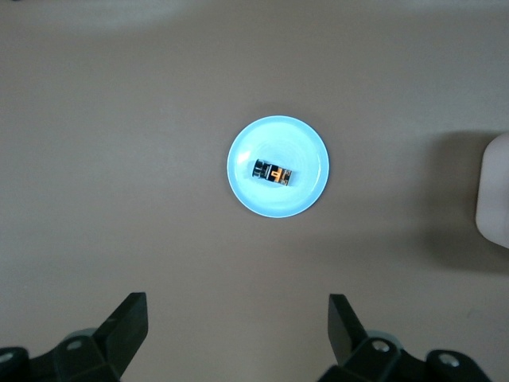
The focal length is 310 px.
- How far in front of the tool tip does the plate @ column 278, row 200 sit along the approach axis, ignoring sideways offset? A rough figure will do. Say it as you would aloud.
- Seventeen inches.
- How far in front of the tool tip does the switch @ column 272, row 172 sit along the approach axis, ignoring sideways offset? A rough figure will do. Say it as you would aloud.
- Fifteen inches.
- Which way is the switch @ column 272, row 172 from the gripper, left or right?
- Right.
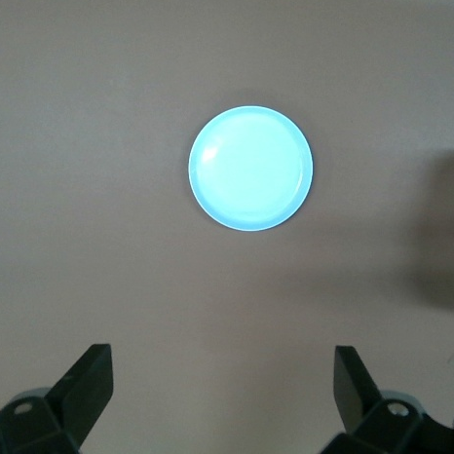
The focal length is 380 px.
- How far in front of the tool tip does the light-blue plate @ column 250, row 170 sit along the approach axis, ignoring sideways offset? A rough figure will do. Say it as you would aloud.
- Seventeen inches.
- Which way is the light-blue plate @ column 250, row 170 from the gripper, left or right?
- Right.
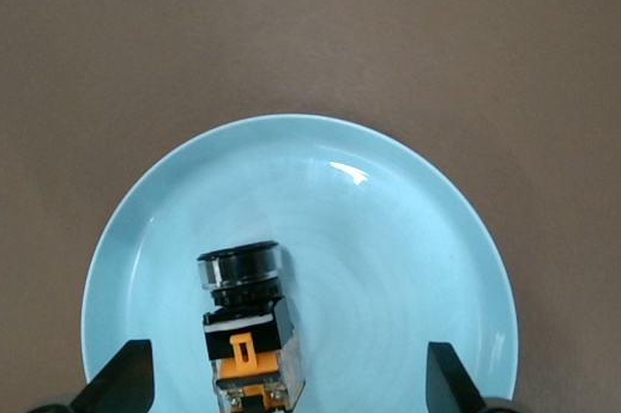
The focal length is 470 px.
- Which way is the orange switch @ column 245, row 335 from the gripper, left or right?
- Left.
